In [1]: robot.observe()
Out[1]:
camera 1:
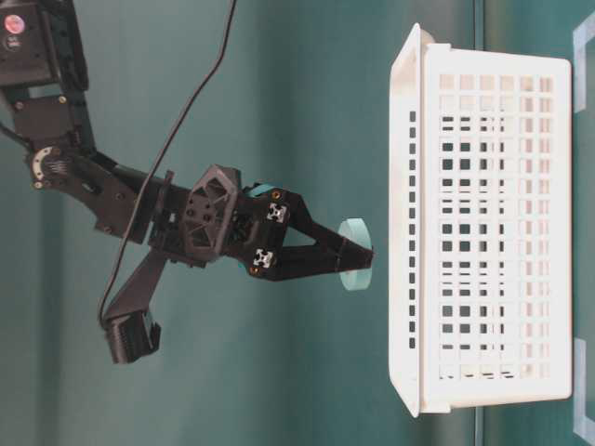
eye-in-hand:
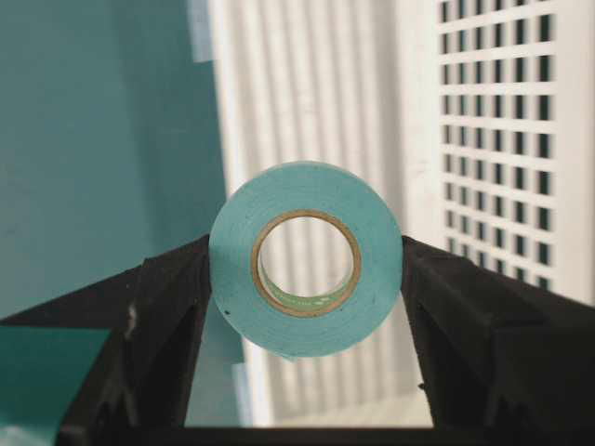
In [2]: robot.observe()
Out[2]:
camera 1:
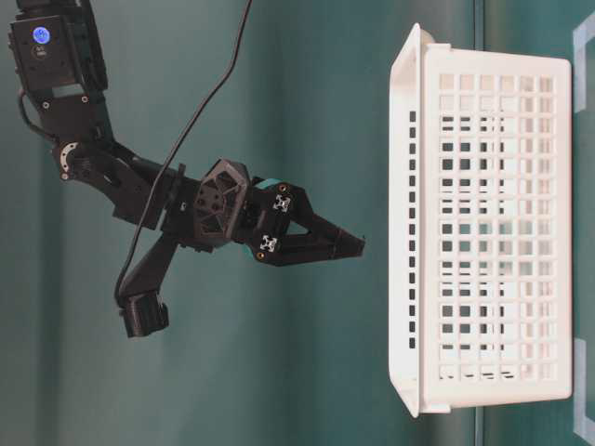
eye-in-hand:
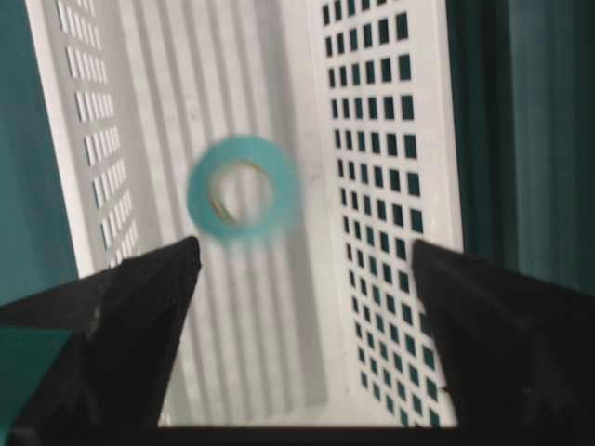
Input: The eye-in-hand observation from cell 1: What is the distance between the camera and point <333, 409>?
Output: It's roughly 0.374 m from the lens.
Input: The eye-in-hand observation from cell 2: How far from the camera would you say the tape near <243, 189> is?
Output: About 0.330 m.
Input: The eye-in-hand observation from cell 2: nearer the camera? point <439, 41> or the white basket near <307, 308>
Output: The closer one is point <439, 41>.
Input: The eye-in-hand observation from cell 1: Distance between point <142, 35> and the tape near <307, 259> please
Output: The distance is about 0.148 m.
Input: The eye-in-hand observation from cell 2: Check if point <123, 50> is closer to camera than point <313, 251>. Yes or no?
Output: yes
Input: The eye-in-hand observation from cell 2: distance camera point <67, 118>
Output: Close to 0.194 m.
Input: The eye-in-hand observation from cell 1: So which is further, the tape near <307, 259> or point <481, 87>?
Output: Probably the tape near <307, 259>.
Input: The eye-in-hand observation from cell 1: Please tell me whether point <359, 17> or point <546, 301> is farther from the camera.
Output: The more distant is point <359, 17>.
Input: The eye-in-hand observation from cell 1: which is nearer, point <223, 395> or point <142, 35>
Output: Point <142, 35> is the nearer one.
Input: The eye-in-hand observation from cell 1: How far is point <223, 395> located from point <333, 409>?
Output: 0.069 m or so.
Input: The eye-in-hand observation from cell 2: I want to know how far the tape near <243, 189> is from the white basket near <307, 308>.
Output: About 0.082 m apart.
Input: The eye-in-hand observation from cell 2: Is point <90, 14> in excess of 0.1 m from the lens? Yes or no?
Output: yes
